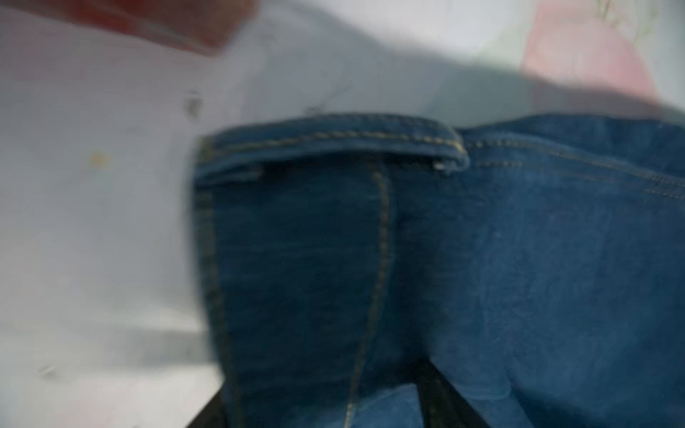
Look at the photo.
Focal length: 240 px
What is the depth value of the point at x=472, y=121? 113 mm
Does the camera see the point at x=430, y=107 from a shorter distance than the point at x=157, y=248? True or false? False
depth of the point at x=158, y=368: 94 mm
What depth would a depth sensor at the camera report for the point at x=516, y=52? 115 mm
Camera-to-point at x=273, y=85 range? 86 mm
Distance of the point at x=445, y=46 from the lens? 103 mm
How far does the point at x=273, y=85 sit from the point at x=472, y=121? 92 mm
